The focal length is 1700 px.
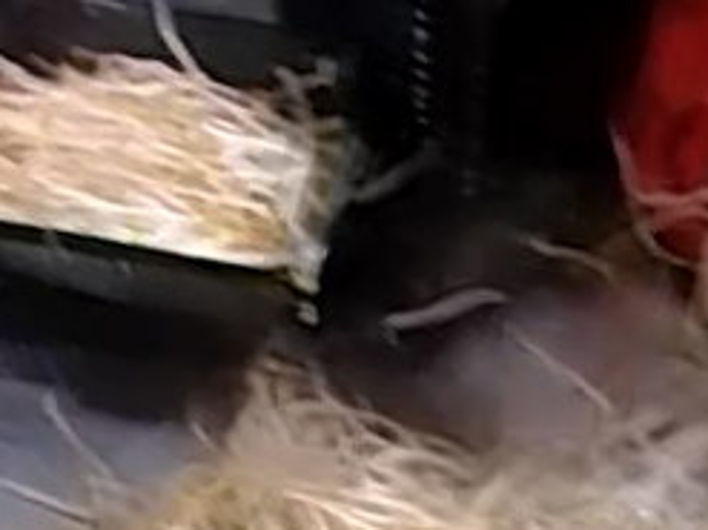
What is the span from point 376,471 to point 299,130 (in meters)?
0.14

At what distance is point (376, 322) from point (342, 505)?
11.3cm

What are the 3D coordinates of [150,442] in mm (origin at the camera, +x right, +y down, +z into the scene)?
(-84, 73, 714)

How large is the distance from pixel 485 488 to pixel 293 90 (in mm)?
176

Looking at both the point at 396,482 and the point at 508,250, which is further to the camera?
the point at 508,250

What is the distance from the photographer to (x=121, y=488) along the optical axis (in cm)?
70.7

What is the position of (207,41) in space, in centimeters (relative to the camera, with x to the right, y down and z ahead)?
(-5.9, -9.1, 68.9)

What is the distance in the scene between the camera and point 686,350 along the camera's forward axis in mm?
735

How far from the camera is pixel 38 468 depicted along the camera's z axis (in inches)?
28.25

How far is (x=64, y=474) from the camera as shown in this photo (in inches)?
28.14

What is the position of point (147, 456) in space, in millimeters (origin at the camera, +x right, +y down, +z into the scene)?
(-85, 79, 710)

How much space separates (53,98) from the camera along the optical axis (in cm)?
69.6

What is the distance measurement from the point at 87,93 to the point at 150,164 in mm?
51

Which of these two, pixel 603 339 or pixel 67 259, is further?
pixel 603 339

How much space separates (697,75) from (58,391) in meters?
0.31

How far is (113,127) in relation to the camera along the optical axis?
2.237 ft

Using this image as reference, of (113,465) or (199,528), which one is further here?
(113,465)

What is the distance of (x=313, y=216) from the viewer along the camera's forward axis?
66.6 centimetres

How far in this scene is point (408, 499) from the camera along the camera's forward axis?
0.66 metres

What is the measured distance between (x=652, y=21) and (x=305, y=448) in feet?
0.76

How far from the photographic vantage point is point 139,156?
26.34 inches
